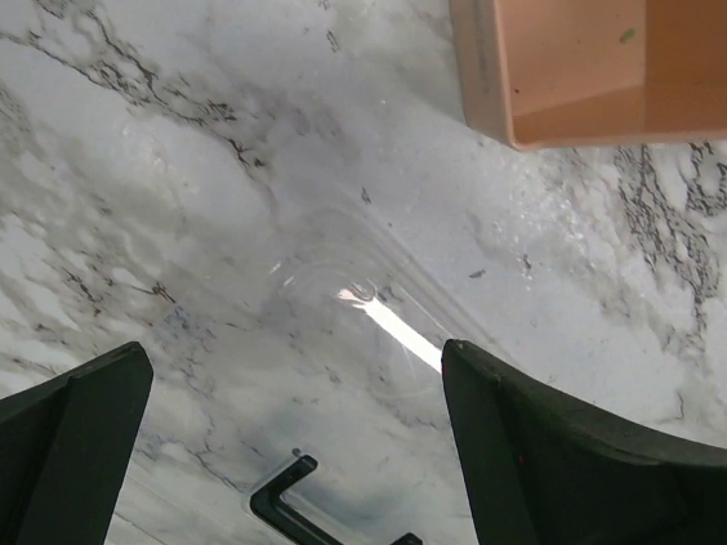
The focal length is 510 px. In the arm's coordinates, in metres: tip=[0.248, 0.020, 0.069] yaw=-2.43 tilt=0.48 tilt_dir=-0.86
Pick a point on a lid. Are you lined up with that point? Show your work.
Lid: at (284, 333)
Spot straight below the gripper: (299, 280)
Offset right in the image ≈ -0.006 m
Offset up in the image ≈ -0.024 m
Image right, in the arm's axes = (cos(yaw), sin(yaw)) = (cos(-2.43), sin(-2.43)) = (-0.757, -0.653)
Image up, in the arm's axes = (-sin(yaw), cos(yaw)) = (0.653, -0.757)
Move = offset right × image right + offset up × image up = -0.006 × (-0.757, -0.653) + (-0.024) × (0.653, -0.757) = (-0.011, 0.022) m
Goal = tip + move = (0.248, 0.020) + (-0.011, 0.022) = (0.237, 0.042) m
Distance to move = √((-0.011)² + 0.022²) = 0.025 m
Lined up (within 0.02 m)? 0.025 ≥ 0.02, so no
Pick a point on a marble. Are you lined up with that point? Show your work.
Marble: at (115, 133)
Spot straight below the gripper: (299, 280)
Offset right in the image ≈ -0.064 m
Offset up in the image ≈ 0.057 m
Image right, in the arm's axes = (cos(yaw), sin(yaw)) = (cos(-2.43), sin(-2.43)) = (-0.757, -0.653)
Image up, in the arm's axes = (-sin(yaw), cos(yaw)) = (0.653, -0.757)
Move = offset right × image right + offset up × image up = -0.064 × (-0.757, -0.653) + 0.057 × (0.653, -0.757) = (0.086, -0.001) m
Goal = tip + move = (0.248, 0.020) + (0.086, -0.001) = (0.334, 0.019) m
Distance to move = √(0.086² + (-0.001)²) = 0.086 m
Lined up (within 0.02 m)? 0.086 ≥ 0.02, so no
